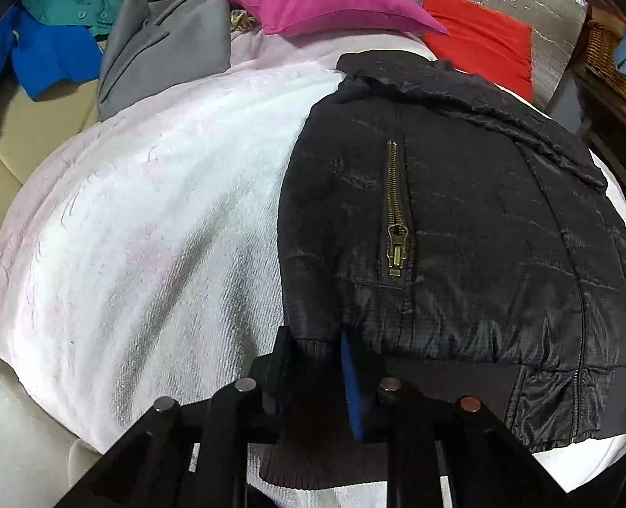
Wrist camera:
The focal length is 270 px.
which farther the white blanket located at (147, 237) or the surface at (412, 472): The white blanket located at (147, 237).
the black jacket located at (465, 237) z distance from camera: 0.144 m.
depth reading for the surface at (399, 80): 0.248 m.
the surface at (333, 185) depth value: 0.167 m.
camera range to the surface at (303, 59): 0.405 m.
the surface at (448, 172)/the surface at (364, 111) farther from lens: The surface at (364, 111).
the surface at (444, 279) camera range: 0.126 m.
